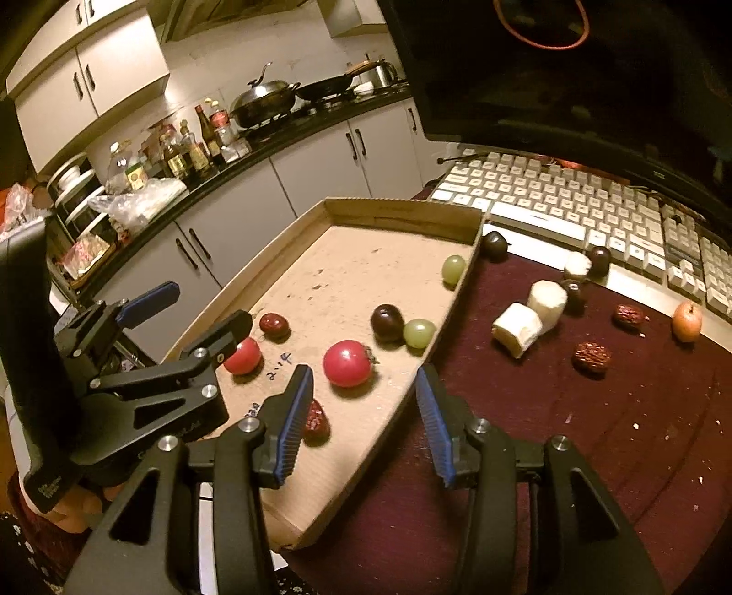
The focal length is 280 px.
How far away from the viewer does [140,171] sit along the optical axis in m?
0.708

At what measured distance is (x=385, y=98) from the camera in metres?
1.048

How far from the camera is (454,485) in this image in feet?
0.204

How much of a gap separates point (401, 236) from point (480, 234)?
101mm

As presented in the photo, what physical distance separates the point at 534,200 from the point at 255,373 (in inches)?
12.78

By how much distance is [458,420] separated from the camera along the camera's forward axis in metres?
0.080

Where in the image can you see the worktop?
(595,435)

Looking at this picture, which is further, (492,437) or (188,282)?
(188,282)

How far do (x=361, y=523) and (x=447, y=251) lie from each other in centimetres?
24.3

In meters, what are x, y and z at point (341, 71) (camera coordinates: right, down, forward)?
(-0.131, -1.416, 1.300)

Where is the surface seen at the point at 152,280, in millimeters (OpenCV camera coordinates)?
(-667, -69, 712)

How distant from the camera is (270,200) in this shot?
910mm

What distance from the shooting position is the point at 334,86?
1.056m

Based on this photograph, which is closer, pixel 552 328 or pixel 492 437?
pixel 492 437

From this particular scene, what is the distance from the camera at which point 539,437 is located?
13.4 centimetres

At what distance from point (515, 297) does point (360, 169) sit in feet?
3.570

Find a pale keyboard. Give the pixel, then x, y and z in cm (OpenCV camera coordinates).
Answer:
(572,202), at (22.5, -10.8, 22.7)

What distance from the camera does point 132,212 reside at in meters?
0.620

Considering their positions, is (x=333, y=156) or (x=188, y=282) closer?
(x=188, y=282)
